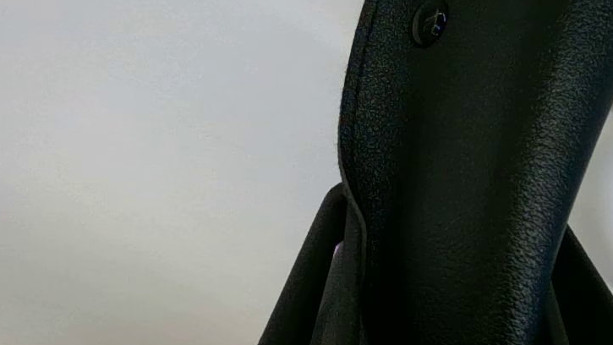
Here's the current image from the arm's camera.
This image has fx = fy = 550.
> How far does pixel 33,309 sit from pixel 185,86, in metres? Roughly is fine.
roughly 0.14 metres
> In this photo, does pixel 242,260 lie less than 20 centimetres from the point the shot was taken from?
no
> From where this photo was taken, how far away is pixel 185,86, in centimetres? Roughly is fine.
34 centimetres or so.
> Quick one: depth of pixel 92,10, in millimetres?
Approximately 349 millimetres.
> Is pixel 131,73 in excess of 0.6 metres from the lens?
no
